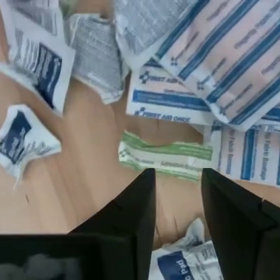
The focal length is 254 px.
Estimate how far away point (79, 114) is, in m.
0.150
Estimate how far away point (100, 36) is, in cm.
12.8
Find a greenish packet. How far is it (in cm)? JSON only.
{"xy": [163, 154], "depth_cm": 13.4}
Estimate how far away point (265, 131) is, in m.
0.112
